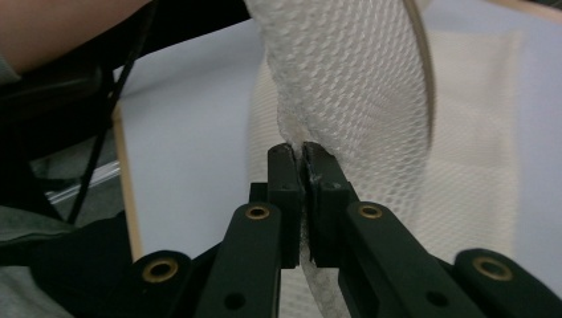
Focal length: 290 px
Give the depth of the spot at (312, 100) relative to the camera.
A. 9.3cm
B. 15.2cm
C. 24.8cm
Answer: A.
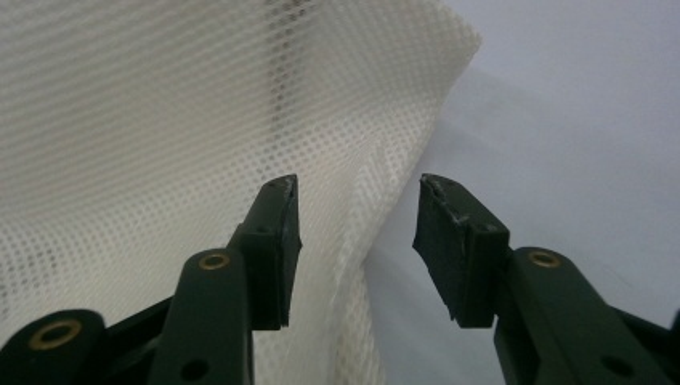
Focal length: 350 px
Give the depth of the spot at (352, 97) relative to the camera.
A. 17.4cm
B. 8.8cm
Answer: A.
